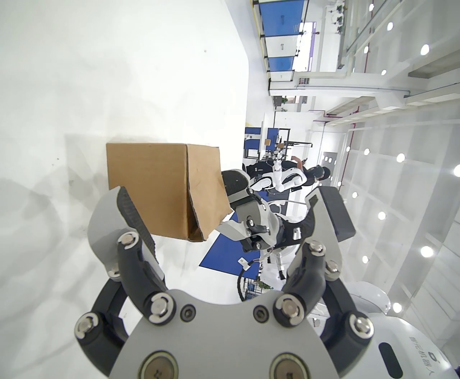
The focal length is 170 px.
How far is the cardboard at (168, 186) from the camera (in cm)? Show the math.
True span ~ 8.1 cm
Edge pixels: (167, 236), (169, 143)
Apparent span = sqrt((169 - 167)**2 + (236 - 143)**2) = 93 px
Depth = focal length * true span / apparent span = 170 * 8.1 / 93 = 14.8 cm
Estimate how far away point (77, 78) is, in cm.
11.9
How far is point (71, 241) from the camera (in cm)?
13.2
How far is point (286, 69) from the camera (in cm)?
498.4
